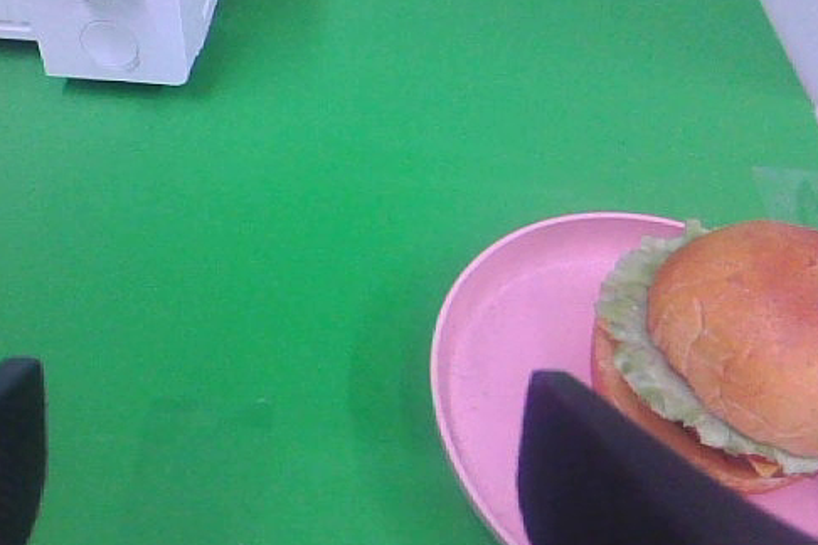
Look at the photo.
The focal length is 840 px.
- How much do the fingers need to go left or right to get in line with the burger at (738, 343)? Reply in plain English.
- 17.6 cm to the right, approximately.
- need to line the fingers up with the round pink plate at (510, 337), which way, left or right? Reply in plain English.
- I'm going with right.
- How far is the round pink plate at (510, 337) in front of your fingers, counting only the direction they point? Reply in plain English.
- 26.5 cm forward.
